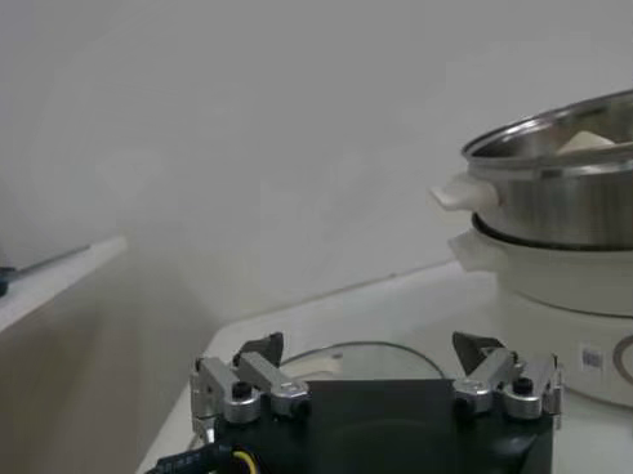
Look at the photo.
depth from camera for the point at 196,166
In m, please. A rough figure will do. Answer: Around 0.70 m
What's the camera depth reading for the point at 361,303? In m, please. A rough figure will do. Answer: Around 0.67 m
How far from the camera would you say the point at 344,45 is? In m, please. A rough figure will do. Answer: Around 0.64 m
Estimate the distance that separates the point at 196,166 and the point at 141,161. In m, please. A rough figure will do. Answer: Around 0.09 m
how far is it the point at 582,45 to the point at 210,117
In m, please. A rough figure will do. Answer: Around 0.58 m
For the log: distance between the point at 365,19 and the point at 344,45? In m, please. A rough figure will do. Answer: Around 0.05 m
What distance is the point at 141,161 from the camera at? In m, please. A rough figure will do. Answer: Around 0.70 m
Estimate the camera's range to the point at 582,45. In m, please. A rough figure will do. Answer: Around 0.61 m
